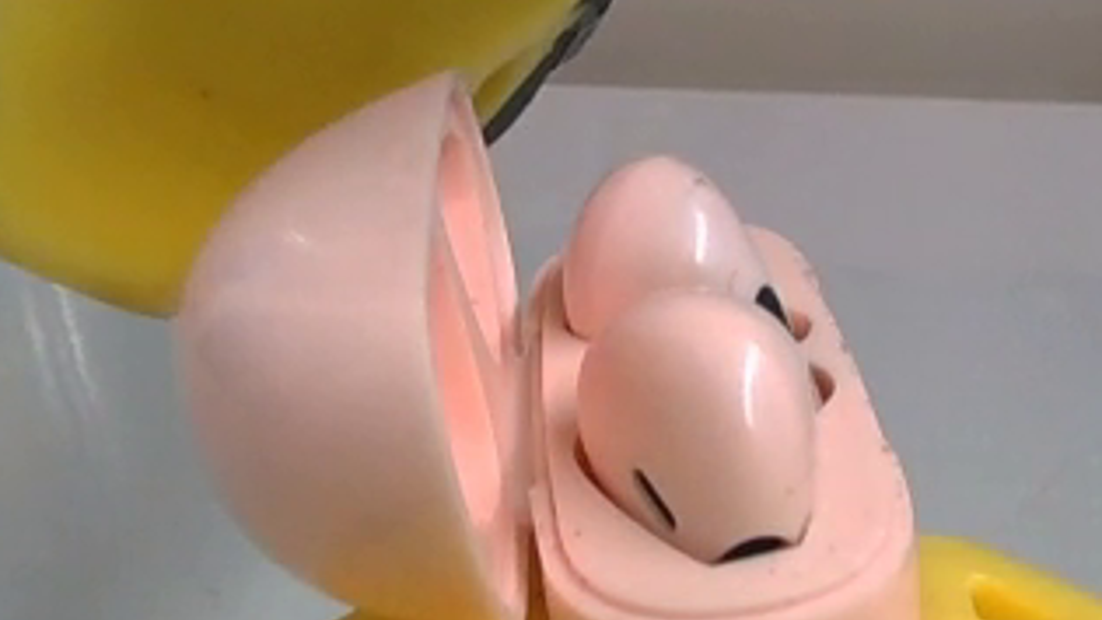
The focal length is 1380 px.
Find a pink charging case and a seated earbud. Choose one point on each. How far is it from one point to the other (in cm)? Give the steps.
Pink charging case: at (379, 397), depth ≈ 6.3 cm
Seated earbud: at (697, 415), depth ≈ 7.0 cm
Gap in the image plane ≈ 1.5 cm
Depth gap = 7.0 - 6.3 = 0.7 cm
Distance = √(gap in the image plane² + depth gap²) = √(1.5² + 0.7²) = 1.7 cm
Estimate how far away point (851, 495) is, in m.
0.072
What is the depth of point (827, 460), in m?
0.074
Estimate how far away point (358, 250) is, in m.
0.068
